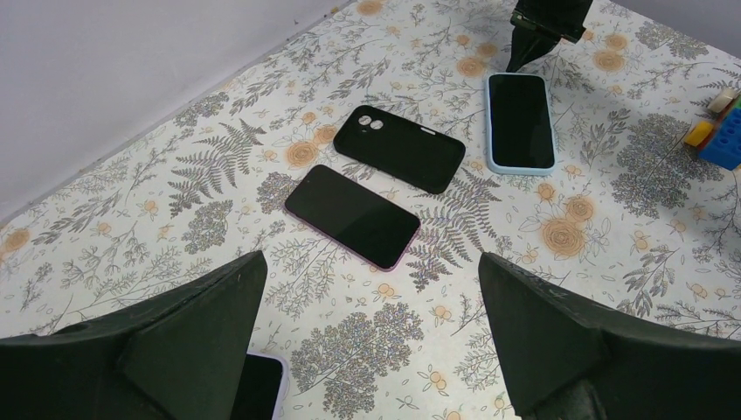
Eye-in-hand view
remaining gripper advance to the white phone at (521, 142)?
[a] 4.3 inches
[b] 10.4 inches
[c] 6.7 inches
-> [b]
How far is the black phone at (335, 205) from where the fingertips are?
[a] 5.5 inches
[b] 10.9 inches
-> [b]
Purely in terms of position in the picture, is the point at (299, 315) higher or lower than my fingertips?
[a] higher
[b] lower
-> [b]
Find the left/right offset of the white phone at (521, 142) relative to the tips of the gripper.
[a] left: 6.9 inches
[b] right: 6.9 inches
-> [b]
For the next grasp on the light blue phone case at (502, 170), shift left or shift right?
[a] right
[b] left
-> [a]
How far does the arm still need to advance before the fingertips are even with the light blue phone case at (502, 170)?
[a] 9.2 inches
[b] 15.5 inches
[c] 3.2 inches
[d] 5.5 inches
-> [a]
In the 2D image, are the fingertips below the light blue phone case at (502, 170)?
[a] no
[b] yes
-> [b]
